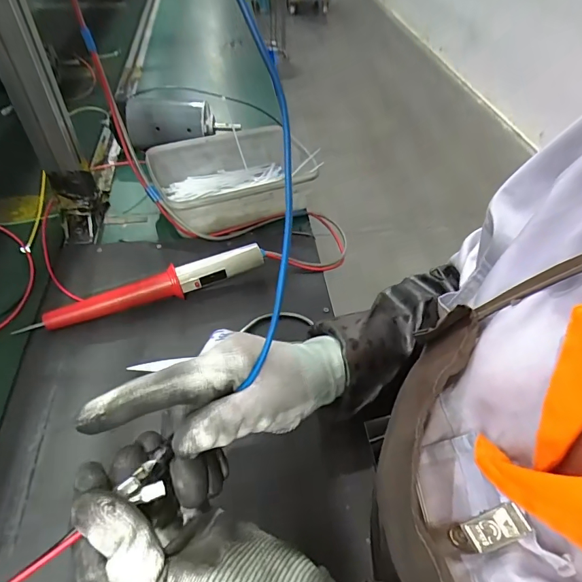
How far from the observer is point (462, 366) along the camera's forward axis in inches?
8.23

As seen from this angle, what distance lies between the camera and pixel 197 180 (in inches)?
25.00

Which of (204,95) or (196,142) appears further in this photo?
(204,95)

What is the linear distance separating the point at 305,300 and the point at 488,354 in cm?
30.2

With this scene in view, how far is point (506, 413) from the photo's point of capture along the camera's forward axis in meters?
0.195

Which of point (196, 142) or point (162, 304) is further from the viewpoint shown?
point (196, 142)

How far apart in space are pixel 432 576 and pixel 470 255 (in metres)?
0.261

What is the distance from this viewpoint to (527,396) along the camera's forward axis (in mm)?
189

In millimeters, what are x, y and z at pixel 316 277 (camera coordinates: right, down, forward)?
(33, -17, 533)

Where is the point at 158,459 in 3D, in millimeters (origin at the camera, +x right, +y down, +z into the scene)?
(-73, 93, 224)

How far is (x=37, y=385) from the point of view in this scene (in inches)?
15.96

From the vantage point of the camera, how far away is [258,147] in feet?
2.165

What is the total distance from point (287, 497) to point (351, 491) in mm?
57

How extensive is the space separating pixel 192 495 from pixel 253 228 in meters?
0.404

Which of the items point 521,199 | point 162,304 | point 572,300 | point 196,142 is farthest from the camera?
point 196,142

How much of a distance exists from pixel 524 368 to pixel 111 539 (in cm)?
21.4

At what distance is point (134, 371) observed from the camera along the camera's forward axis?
0.416 metres

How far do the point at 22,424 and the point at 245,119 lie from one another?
0.609 m

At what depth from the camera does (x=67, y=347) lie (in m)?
0.434

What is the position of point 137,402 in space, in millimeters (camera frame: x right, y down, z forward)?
(-83, 60, 219)

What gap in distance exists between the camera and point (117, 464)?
0.221 m

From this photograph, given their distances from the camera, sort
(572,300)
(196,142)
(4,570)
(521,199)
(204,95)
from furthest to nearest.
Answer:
(204,95), (196,142), (4,570), (521,199), (572,300)

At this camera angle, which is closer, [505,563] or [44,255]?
[505,563]
